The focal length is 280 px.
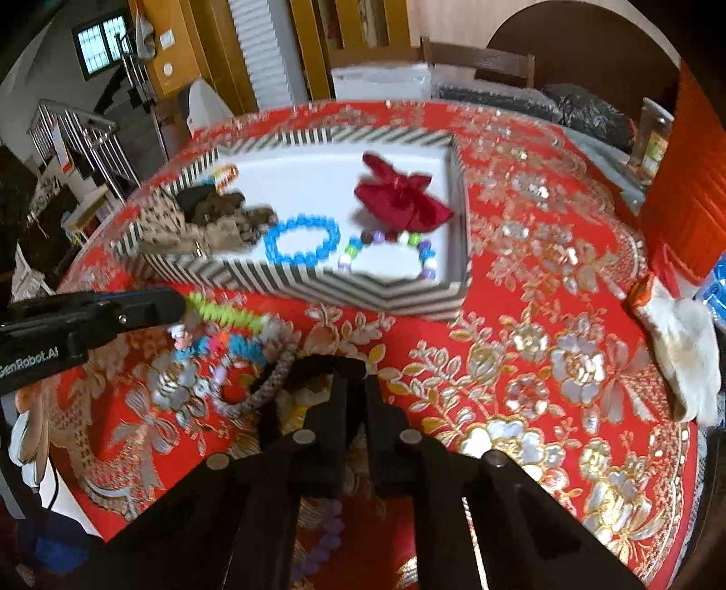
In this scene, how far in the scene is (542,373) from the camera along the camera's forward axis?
5.29 inches

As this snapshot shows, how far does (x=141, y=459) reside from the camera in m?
0.130

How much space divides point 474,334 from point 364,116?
447 millimetres

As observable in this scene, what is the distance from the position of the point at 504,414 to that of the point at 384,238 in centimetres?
14.6

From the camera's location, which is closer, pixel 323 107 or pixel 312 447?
pixel 312 447

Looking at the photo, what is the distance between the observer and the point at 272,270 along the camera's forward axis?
0.161 metres

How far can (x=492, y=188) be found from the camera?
0.793 ft

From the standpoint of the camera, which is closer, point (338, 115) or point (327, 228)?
point (327, 228)

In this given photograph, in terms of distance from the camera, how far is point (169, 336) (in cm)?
18.6

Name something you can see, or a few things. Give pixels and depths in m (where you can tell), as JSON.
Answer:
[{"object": "green bead bracelet", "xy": [224, 311]}, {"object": "black scrunchie", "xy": [317, 371], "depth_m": 0.152}, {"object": "red flowered worktop", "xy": [522, 363], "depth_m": 0.141}, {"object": "grey braided band", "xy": [268, 392]}]

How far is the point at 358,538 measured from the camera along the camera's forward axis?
102mm

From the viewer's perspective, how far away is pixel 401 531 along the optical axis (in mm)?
101

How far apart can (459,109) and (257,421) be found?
23.52 inches

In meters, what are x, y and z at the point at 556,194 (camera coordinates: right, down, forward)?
(0.236, -0.133, 0.231)

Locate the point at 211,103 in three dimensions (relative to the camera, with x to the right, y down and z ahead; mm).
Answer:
(-590, -881, 827)

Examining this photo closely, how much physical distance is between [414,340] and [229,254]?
0.561ft

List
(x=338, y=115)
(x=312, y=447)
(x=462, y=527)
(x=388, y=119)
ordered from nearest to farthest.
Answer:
(x=462, y=527)
(x=312, y=447)
(x=388, y=119)
(x=338, y=115)

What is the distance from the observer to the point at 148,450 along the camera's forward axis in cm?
13.4
